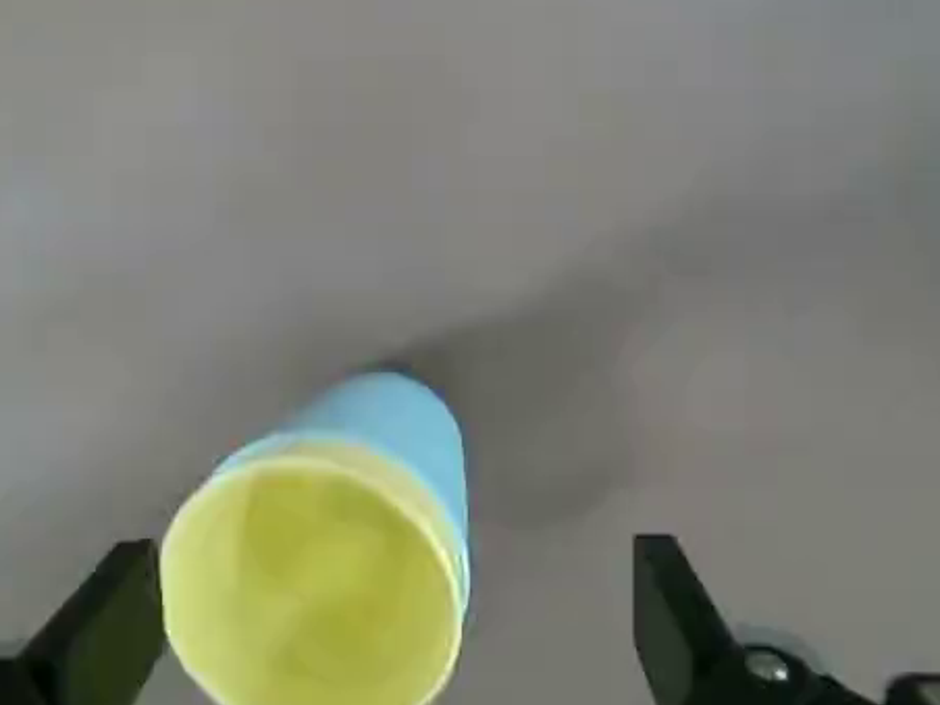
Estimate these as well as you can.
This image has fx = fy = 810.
the yellow cup at x=317, y=597 lateral side relative to the gripper: left
distance, fingertips to the blue cup at x=406, y=419 (centimeters): 8.3
Vertical TCP aim correction toward the yellow cup at x=317, y=597 (wrist cam): down
